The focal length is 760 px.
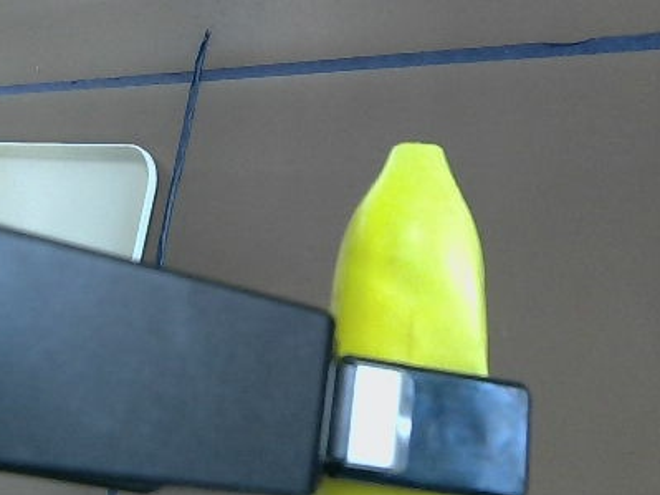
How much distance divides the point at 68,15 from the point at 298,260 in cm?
39.5

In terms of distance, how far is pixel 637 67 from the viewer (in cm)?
42.4

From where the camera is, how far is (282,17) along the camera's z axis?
576 mm

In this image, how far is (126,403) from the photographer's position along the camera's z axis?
0.104 metres

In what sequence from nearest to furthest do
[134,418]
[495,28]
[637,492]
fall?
1. [134,418]
2. [637,492]
3. [495,28]

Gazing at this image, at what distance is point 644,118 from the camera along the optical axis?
0.418m

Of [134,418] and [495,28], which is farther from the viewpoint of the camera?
[495,28]

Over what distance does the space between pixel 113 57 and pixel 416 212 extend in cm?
59.8

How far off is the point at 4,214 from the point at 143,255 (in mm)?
205

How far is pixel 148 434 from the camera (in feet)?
0.343

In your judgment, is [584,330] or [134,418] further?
[584,330]

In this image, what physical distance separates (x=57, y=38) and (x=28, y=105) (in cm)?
7.2

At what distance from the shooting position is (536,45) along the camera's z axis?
0.459 metres

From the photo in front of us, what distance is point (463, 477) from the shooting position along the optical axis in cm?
12.8

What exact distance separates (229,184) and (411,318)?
44.4cm

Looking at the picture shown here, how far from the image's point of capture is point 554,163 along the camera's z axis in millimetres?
441

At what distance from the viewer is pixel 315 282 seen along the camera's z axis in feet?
1.696

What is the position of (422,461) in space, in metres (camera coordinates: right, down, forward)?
(0.015, 0.034, 0.127)

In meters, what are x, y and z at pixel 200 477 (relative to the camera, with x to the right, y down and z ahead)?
(-0.018, 0.032, 0.108)

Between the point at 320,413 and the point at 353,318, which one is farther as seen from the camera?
the point at 353,318

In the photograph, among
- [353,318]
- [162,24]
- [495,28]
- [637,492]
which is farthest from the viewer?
[162,24]

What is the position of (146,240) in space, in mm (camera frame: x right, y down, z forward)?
(-148, -5, 613)

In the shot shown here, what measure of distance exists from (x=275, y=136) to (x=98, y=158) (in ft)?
0.638
